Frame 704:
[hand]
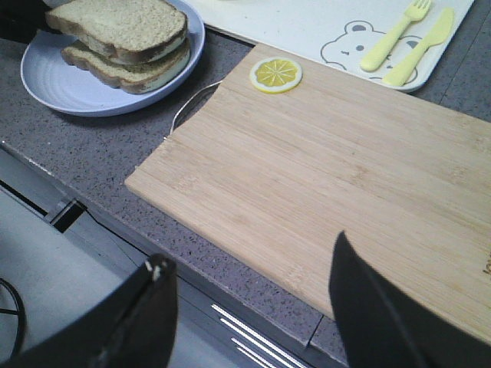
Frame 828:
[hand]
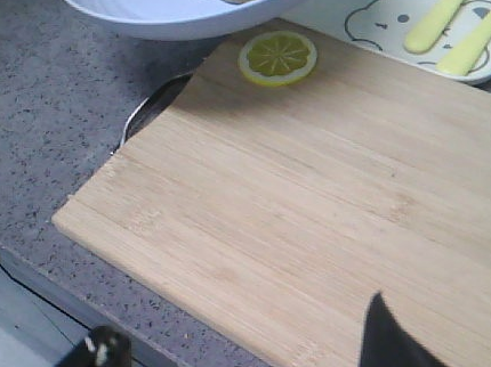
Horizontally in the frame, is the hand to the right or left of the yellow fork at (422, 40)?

left

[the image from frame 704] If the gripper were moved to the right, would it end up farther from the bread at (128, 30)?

yes

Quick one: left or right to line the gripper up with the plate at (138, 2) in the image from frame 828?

left

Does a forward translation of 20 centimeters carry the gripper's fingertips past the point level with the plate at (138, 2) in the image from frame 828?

no

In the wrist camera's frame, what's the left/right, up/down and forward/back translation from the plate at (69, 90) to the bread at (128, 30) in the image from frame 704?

8.1 centimeters right, 6.0 centimeters up and 3.2 centimeters back

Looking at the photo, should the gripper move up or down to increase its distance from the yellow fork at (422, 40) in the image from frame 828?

down

